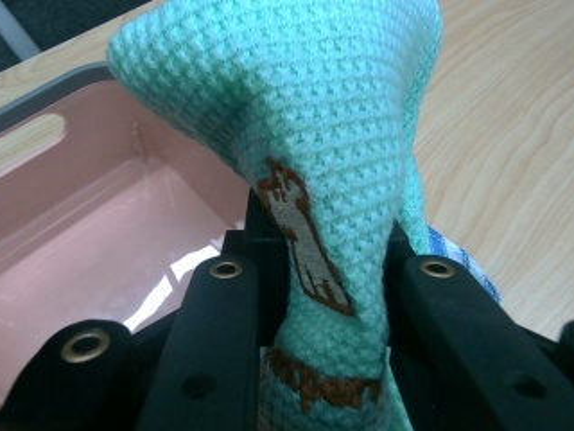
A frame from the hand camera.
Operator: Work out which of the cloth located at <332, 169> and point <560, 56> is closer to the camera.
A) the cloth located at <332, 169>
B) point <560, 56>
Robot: A) the cloth located at <332, 169>
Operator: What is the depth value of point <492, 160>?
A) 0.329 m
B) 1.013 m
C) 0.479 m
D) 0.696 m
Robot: A) 0.329 m
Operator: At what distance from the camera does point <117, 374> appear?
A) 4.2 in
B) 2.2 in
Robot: B) 2.2 in
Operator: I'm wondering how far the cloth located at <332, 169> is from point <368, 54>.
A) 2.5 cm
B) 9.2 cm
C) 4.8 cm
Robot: A) 2.5 cm
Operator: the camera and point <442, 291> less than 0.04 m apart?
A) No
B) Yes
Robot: A) No
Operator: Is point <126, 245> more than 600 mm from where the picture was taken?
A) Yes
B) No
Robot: B) No
